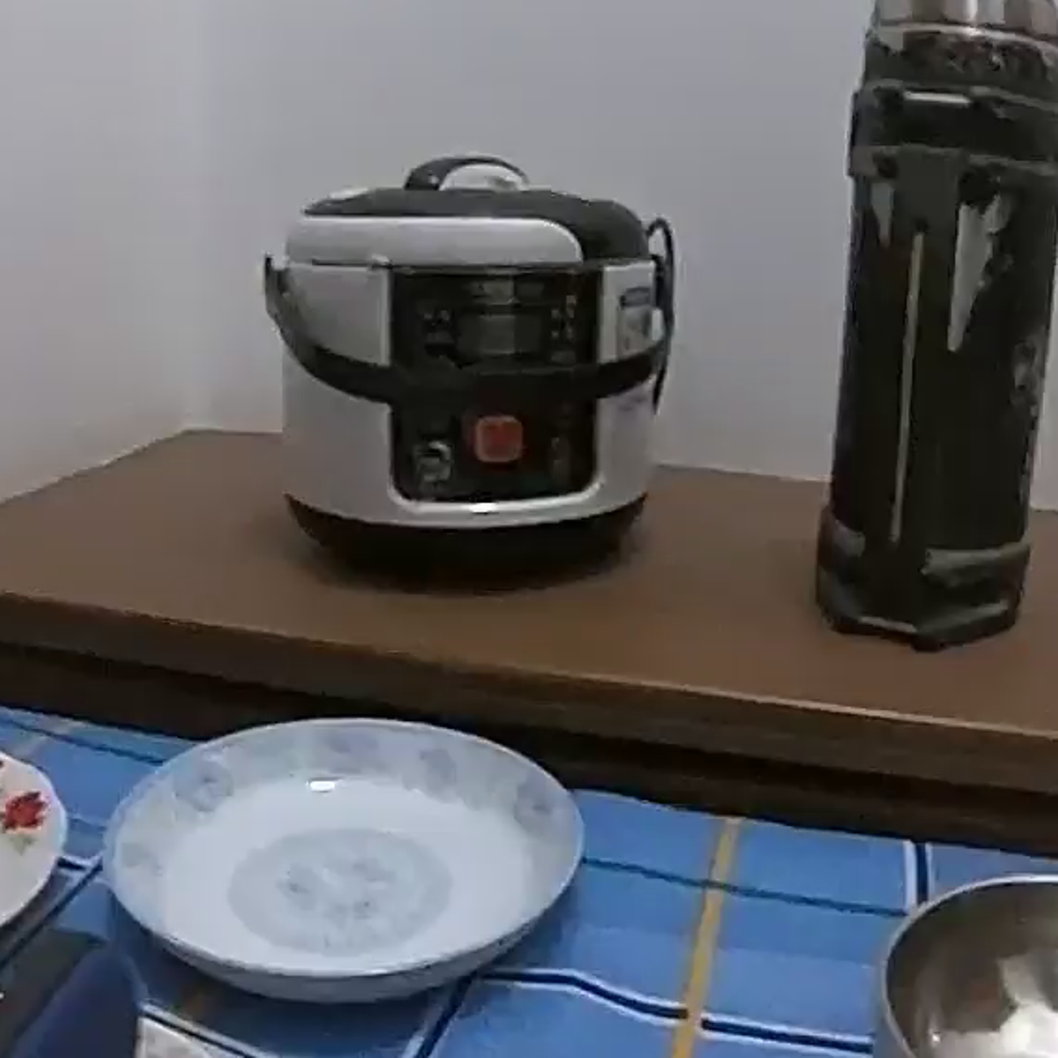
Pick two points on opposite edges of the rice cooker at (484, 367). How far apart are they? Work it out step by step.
Real size: about 19.7 cm
Edges: (285, 367), (664, 367)
Size in pixels = 664 - 285 = 379 px
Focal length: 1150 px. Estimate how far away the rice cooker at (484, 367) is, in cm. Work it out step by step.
Depth = focal length * real size / size in pixels = 1150 * 19.7 / 379 = 59.8 cm
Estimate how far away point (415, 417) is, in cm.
55.9
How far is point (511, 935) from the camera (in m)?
0.358
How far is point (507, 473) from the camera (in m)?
0.575
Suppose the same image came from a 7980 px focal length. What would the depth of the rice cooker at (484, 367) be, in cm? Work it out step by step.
Depth = focal length * real size / size in pixels = 7980 * 19.7 / 379 = 414.8 cm
